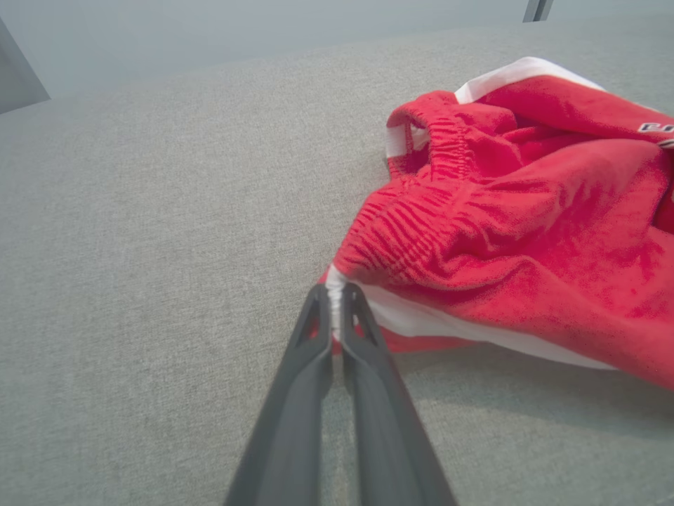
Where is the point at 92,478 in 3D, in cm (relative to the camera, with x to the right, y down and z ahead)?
(-10.0, 9.2, 13.4)

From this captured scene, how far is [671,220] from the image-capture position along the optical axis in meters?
0.159

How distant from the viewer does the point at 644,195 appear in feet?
0.498

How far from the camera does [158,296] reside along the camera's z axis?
0.583ft

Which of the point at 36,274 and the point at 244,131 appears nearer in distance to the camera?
the point at 36,274

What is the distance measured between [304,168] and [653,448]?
0.232 m

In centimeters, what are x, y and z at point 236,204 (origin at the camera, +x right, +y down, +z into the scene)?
(-6.1, -2.9, 21.3)

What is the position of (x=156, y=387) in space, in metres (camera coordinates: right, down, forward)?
(-0.081, 0.061, 0.152)

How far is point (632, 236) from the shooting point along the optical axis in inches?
5.81

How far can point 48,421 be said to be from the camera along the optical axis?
14.6cm

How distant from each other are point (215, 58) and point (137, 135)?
448mm

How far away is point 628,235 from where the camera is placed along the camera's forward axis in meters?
0.147

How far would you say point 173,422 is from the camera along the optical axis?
14.5 cm

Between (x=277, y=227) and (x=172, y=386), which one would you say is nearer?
(x=172, y=386)

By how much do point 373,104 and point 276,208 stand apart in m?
0.130

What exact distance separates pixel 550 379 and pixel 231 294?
159mm

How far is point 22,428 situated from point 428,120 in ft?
0.760

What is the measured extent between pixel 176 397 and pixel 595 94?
0.862ft

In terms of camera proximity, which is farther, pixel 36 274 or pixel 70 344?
pixel 36 274

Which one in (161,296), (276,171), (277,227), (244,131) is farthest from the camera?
(244,131)

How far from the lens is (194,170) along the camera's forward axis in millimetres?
235

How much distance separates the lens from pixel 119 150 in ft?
0.847

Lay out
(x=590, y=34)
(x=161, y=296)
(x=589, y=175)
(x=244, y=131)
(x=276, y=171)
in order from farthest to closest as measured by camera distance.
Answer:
(x=590, y=34) > (x=244, y=131) > (x=276, y=171) > (x=161, y=296) > (x=589, y=175)
